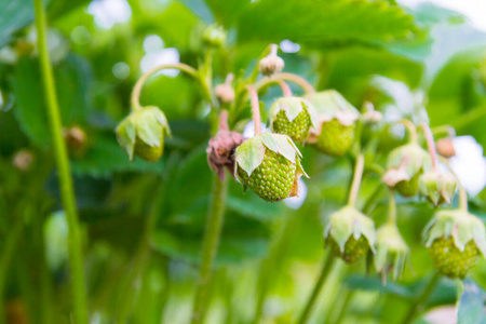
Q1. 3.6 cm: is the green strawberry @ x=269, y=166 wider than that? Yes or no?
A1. No.

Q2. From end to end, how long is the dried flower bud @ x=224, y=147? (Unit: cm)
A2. 1.7

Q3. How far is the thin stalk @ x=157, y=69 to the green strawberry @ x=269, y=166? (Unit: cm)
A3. 5.0

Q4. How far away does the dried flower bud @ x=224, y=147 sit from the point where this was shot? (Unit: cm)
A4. 20.8

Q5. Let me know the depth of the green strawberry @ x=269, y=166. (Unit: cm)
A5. 20.0

